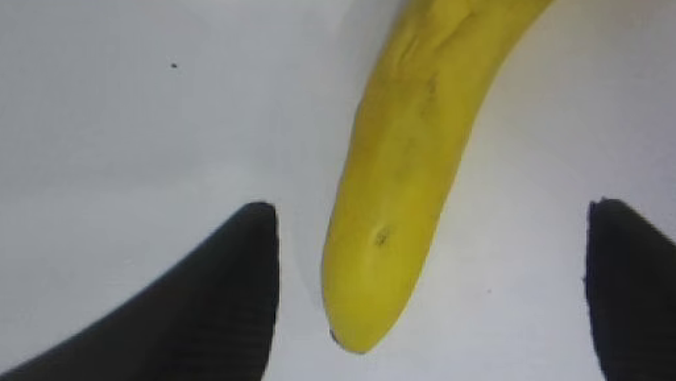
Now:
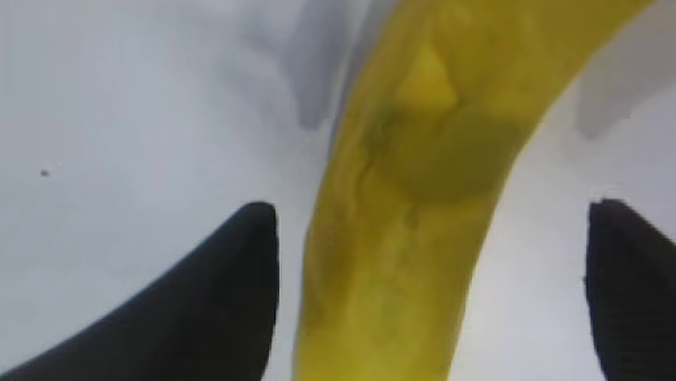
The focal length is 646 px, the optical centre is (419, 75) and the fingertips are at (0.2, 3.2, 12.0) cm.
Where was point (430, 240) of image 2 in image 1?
[441, 100]
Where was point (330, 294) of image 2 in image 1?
[373, 135]
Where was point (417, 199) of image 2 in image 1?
[436, 72]
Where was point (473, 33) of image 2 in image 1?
out of view
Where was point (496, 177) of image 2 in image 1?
[489, 71]
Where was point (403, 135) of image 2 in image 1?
[433, 31]
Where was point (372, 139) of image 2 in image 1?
[413, 32]
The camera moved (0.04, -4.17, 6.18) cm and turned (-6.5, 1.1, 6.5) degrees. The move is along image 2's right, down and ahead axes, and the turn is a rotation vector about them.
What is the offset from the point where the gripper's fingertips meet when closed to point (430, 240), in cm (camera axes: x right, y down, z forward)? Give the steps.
In image 1: (441, 100)
Lens distortion: small
Without the rotation = (441, 100) rotated by (6.5, -1.1, -6.5) degrees = (427, 25)
Parallax in y = 25 - 240 = -215 px
Pixels from centre = 25 - 75 = -50 px
Depth = (focal length * move down - pixels from centre * move ahead) / parallax = (646 * (-4.17) - (-50) * 6.18) / (-215) = (-2693.82 - (-309)) / (-215) = -2384.82 / (-215) = 11.1 cm
Right of the camera = (x - centre x) * depth / focal length = (430 - 419) * 11.1 / 646 = 0.2 cm
Down from the camera = (y - centre y) * depth / focal length = (240 - 75) * 11.1 / 646 = 2.8 cm
Offset = (right, down, depth) - fingertips = (0.2, 2.8, 11.1) - (0.2, 3.2, 12.0) = (0.0, -0.4, -0.9) cm
Is that point where the fingertips would close? yes
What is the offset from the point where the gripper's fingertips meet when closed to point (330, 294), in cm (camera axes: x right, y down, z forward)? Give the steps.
In image 1: (373, 135)
Lens distortion: small
Without the rotation = (373, 135) rotated by (6.5, -1.1, -6.5) degrees = (364, 67)
Parallax in y = 67 - 294 = -227 px
Pixels from centre = 67 - 75 = -8 px
Depth = (focal length * move down - pixels from centre * move ahead) / parallax = (646 * (-4.17) - (-8) * 6.18) / (-227) = (-2693.82 - (-49.44)) / (-227) = -2644.38 / (-227) = 11.6 cm
Right of the camera = (x - centre x) * depth / focal length = (330 - 419) * 11.6 / 646 = -1.6 cm
Down from the camera = (y - centre y) * depth / focal length = (294 - 75) * 11.6 / 646 = 3.9 cm
Offset = (right, down, depth) - fingertips = (-1.6, 3.9, 11.6) - (0.2, 3.2, 12.0) = (-1.8, 0.7, -0.4) cm
Is that point where the fingertips would close? yes
